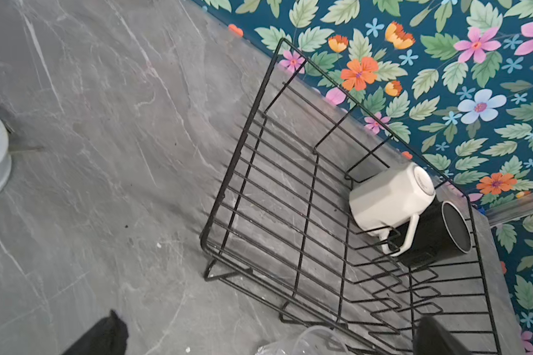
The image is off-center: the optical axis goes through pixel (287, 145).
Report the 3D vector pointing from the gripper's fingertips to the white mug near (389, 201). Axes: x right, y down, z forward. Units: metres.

0.178, 0.017, 0.383

